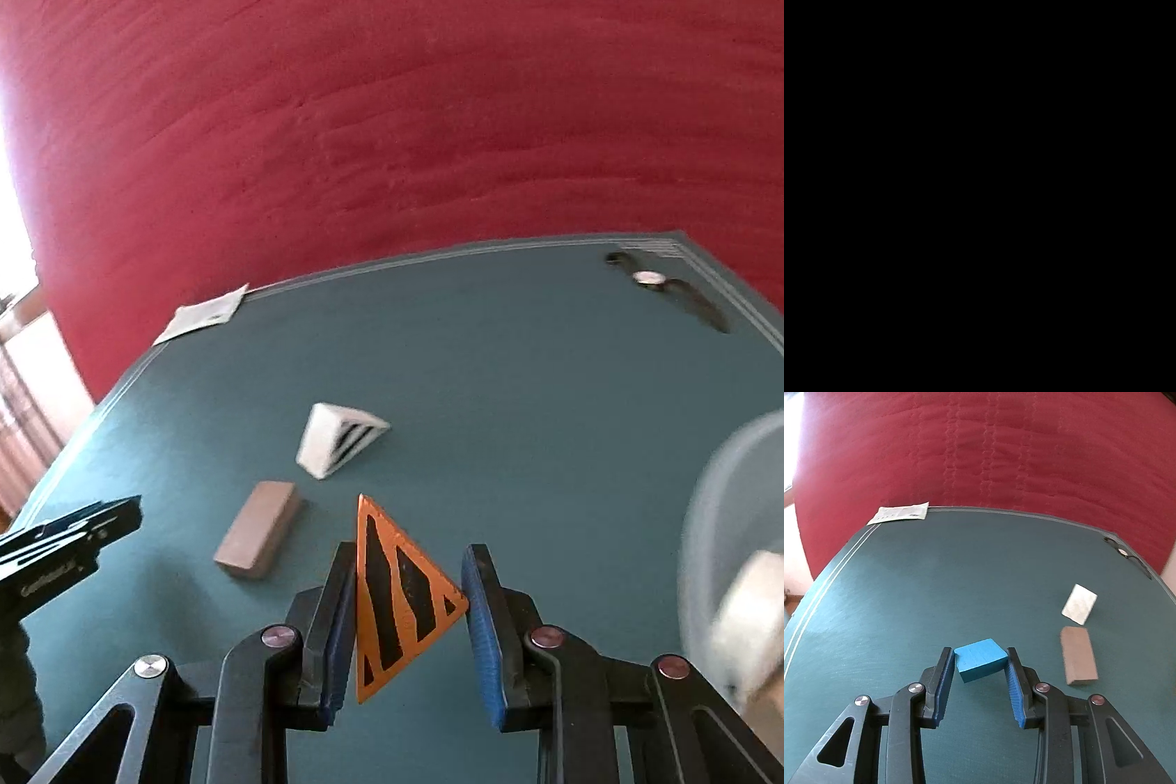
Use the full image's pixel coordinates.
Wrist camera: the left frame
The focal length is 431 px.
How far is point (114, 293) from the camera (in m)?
0.64
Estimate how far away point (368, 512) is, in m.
0.11
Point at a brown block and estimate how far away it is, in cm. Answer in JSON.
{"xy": [259, 530], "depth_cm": 21.6}
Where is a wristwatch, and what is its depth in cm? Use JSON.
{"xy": [666, 281], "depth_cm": 32.7}
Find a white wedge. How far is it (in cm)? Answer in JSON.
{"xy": [339, 439], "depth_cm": 25.0}
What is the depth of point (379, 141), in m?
0.46
